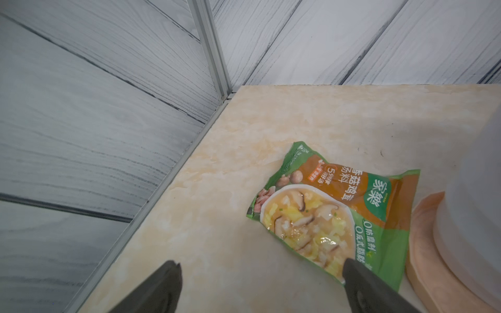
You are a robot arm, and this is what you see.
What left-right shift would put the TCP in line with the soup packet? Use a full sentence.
Laterally, the soup packet lies away from the gripper tips by 7.8 cm to the right.
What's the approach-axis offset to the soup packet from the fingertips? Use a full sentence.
Ignoring sideways offset, the soup packet is ahead of the fingertips along the gripper's pointing direction by 7.5 cm.
